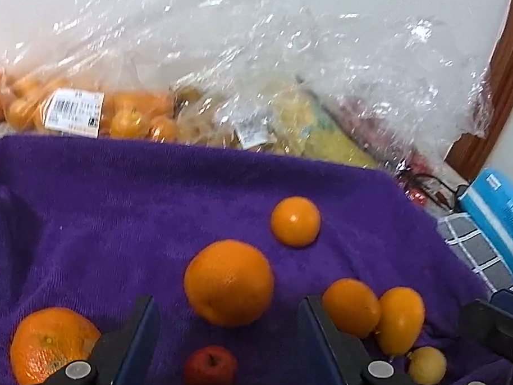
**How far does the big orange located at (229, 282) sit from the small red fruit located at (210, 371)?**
4.1 cm

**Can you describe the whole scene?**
A purple cloth is spread out with orange, red and yellowish fruits resting on it, and dark gripper fingers reach in from the bottom edge. Behind the cloth are clear plastic bags, some with orange items and white labels inside. A blue item and a grey checked cloth are at the right side.

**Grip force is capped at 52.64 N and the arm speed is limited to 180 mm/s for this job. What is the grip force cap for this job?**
The grip force cap is 52.64 N.

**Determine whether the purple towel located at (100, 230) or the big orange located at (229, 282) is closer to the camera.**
the big orange

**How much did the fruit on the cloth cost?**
I can't tell the price of the fruit from this photo.

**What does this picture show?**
It shows several round fruits, mostly orange in colour, on a purple cloth with clear plastic bags behind them.

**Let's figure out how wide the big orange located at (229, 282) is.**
4.4 cm

